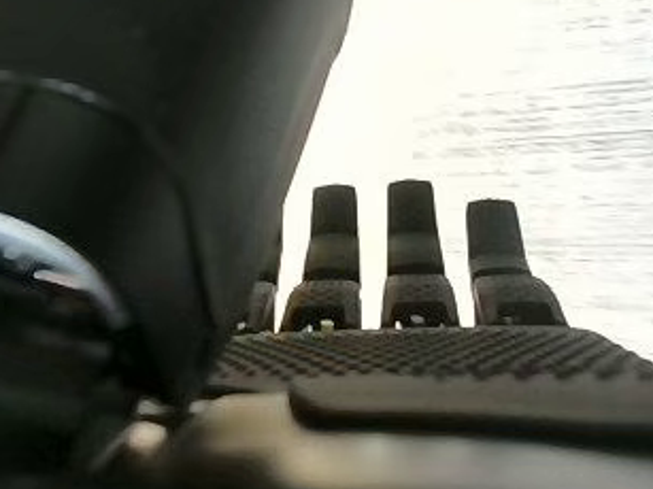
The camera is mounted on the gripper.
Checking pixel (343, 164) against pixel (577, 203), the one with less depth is pixel (577, 203).
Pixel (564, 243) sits 69.6 cm from the camera.
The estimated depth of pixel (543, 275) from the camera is 72.0 cm.
